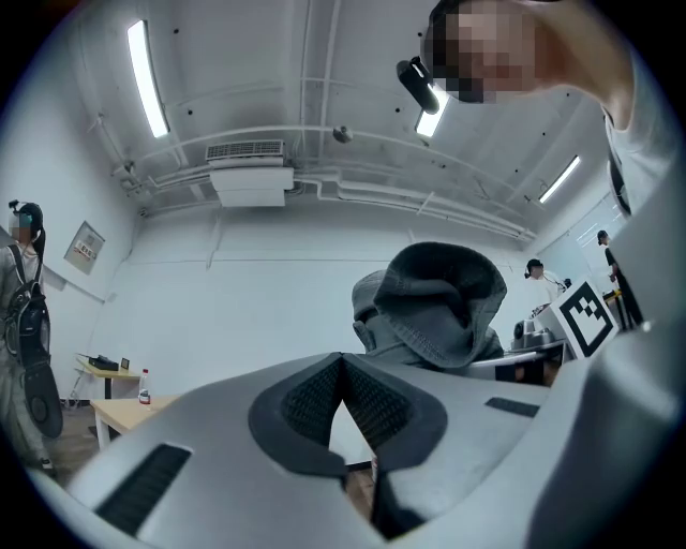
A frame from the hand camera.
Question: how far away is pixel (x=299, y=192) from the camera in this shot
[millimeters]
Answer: 2094 millimeters.

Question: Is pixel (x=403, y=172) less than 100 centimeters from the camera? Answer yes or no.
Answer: No.

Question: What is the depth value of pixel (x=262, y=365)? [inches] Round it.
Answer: 51 inches.

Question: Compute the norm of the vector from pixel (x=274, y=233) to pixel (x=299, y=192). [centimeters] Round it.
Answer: 68 centimeters.

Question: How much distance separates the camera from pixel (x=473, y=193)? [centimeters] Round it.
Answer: 244 centimeters.

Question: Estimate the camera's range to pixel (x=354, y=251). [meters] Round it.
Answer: 2.05 meters.

